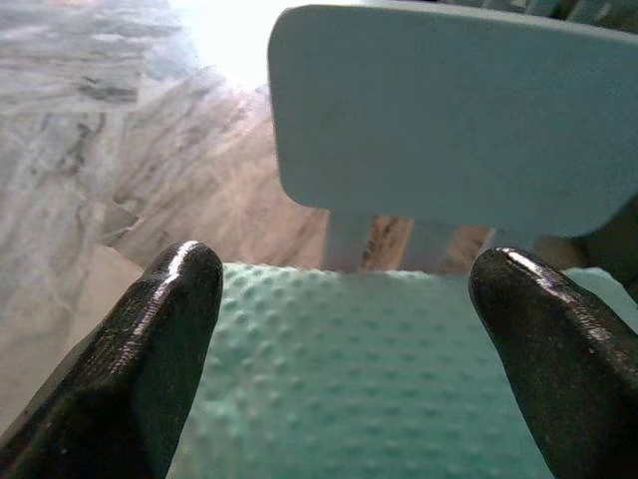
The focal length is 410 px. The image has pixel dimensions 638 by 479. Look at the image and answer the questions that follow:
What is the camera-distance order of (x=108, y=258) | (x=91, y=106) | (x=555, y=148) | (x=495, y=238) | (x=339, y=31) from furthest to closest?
1. (x=91, y=106)
2. (x=108, y=258)
3. (x=495, y=238)
4. (x=555, y=148)
5. (x=339, y=31)

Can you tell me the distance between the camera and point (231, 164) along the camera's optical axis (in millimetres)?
1089

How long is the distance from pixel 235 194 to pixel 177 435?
981mm

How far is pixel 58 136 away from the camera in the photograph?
1.087 meters

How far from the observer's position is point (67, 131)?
110.3 centimetres

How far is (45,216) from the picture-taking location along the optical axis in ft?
3.073

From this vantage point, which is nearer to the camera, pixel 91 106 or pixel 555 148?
pixel 555 148

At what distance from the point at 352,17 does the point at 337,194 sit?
160 mm

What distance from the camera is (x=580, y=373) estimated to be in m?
0.066

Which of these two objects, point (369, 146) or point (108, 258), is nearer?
point (369, 146)

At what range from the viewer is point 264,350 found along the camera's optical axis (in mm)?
333

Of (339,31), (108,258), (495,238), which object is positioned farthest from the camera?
(108,258)

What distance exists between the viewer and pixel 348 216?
426 millimetres

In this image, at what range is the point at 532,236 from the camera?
1.431 ft

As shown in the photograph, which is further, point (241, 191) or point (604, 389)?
point (241, 191)

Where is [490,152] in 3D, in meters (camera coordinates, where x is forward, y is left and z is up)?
(0.365, -0.151, 0.076)

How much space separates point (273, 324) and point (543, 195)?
0.951ft

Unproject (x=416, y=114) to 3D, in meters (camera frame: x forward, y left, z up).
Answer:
(0.341, -0.078, 0.104)

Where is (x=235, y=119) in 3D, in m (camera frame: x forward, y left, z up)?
(1.199, 0.262, 0.349)

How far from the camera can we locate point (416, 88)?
32.6 cm

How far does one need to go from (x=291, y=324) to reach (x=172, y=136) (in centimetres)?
94.7

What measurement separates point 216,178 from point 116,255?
313 mm

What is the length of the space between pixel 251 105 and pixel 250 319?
102.2 cm
